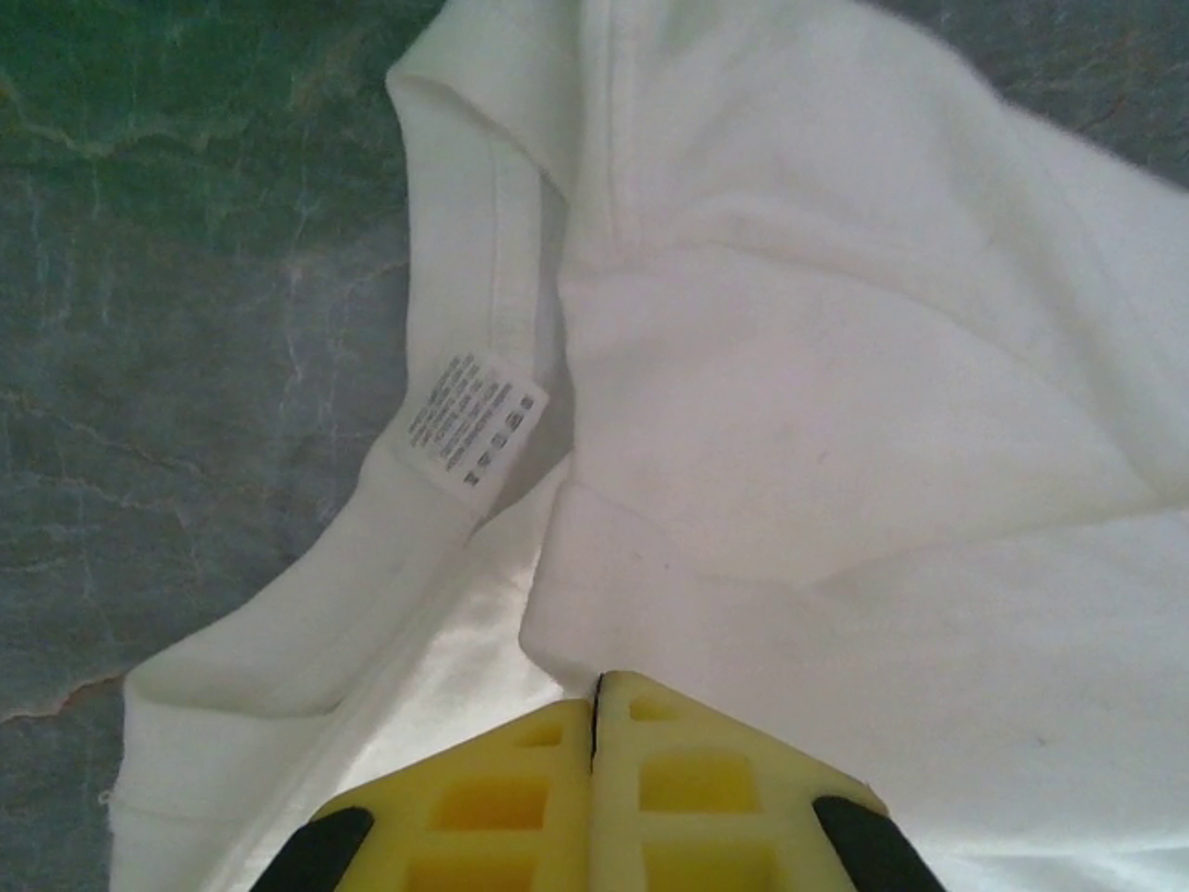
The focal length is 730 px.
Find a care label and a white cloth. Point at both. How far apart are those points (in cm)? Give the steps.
Care label: pixel (469, 432), depth ≈ 15.9 cm
White cloth: pixel (848, 324), depth ≈ 16.8 cm
Gap in the image plane ≈ 8.9 cm
Depth gap = 16.8 - 15.9 = 0.9 cm
Distance = √(gap in the image plane² + depth gap²) = √(8.9² + 0.9²) = 8.9 cm
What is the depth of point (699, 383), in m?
0.16
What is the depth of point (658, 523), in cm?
15.7
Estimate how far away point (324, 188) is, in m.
0.16
